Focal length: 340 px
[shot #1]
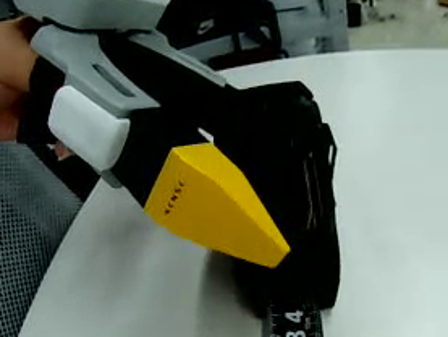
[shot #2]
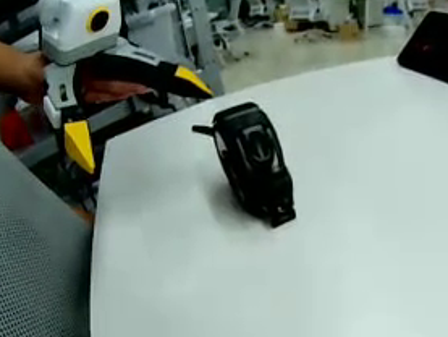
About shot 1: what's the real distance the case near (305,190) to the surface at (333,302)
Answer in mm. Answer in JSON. {"answer_mm": 55}
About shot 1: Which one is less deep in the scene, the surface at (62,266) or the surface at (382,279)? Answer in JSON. {"answer": "surface at (382,279)"}
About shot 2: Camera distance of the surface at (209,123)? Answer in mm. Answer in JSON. {"answer_mm": 542}
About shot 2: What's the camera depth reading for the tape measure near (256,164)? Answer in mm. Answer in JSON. {"answer_mm": 280}
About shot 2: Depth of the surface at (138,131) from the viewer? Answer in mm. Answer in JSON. {"answer_mm": 605}
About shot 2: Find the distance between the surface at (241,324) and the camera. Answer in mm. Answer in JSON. {"answer_mm": 203}
